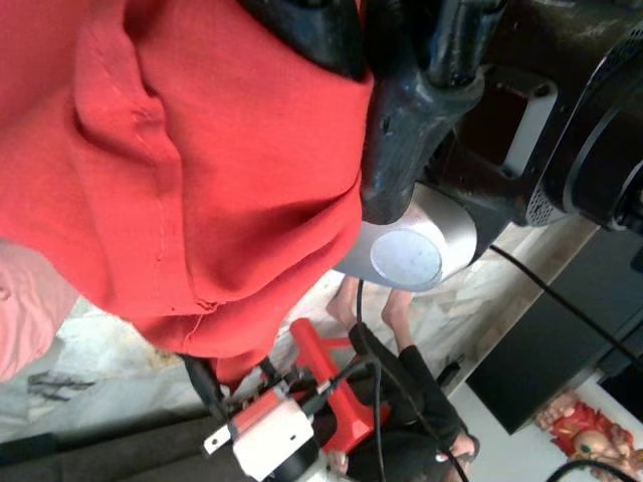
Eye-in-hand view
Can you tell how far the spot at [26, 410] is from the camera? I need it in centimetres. 105.1cm
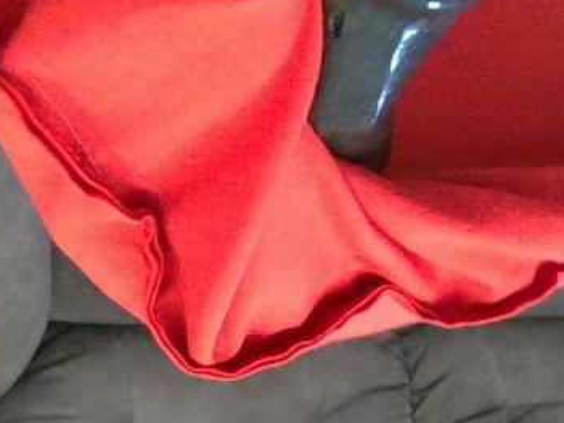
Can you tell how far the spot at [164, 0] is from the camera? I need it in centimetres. 6.0cm
